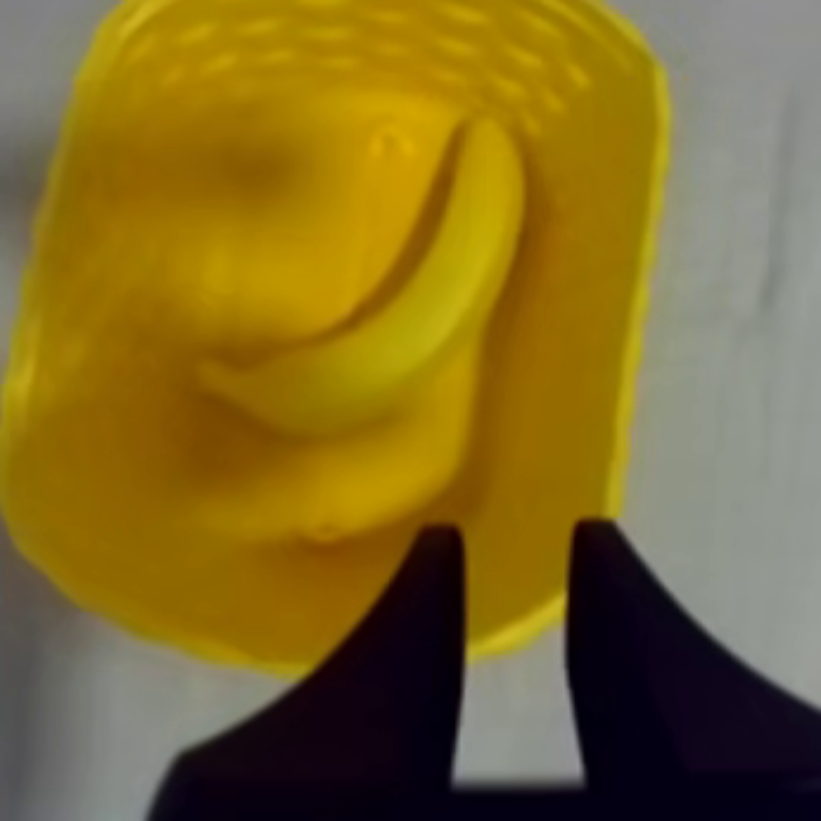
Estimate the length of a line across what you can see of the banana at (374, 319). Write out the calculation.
Real span ≈ 14.7 cm
Endpoints: (261, 422), (524, 185)
Span in the image = √((524 - 261)² + (422 - 185)²) = 354 px
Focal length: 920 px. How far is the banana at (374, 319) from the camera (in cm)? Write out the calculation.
Distance = focal length × real span / span in the image = 920 × 14.7 / 354 = 38.2 cm
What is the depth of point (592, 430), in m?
0.284
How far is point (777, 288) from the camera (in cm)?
38.8
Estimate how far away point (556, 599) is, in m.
0.258
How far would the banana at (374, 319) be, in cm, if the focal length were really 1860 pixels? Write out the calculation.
Distance = focal length × real span / span in the image = 1860 × 14.7 / 354 = 77.2 cm
